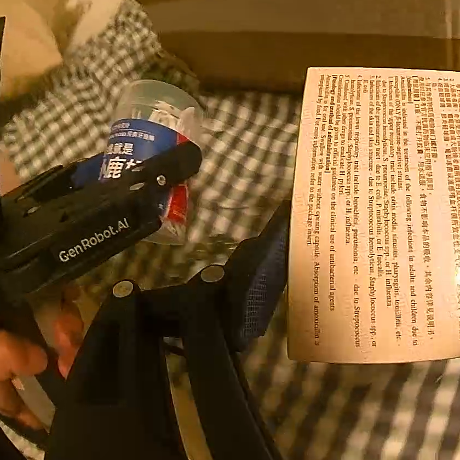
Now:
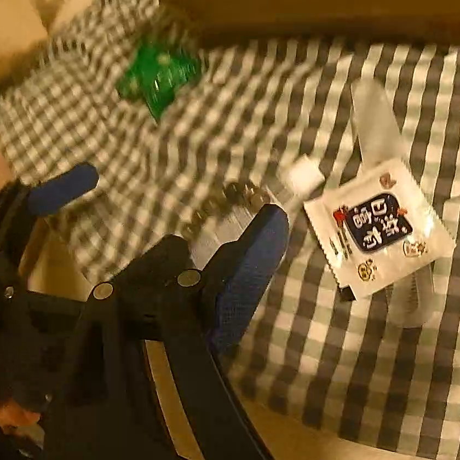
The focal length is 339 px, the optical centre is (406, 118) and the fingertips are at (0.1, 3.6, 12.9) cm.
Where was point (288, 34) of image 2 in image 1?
[281, 91]
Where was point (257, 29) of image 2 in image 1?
[253, 83]
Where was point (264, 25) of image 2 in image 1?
[259, 81]
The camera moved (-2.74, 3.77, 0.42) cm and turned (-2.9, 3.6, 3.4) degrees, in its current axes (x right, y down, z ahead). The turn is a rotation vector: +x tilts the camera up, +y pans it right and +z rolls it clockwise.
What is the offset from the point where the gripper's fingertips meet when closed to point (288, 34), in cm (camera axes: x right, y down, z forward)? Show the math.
In image 1: (281, 91)
Lens distortion: too large to triangulate
Depth by eye ≈ 25.4 cm
Right of the camera ≈ -9.5 cm
Down from the camera ≈ -6.7 cm
From the fingertips = (right, down, depth) − fingertips = (-9.5, -6.7, 25.4) − (0.1, 3.6, 12.9) = (-9.6, -10.3, 12.5) cm
Would the fingertips close on that exact spot? no
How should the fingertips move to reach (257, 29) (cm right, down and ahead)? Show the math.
In image 1: (253, 83)
Lens distortion: too large to triangulate
Depth by eye ≈ 24.4 cm
Right of the camera ≈ -11.8 cm
Down from the camera ≈ -7.0 cm
From the fingertips = (right, down, depth) − fingertips = (-11.8, -7.0, 24.4) − (0.1, 3.6, 12.9) = (-11.9, -10.6, 11.5) cm
Would the fingertips close on that exact spot? no
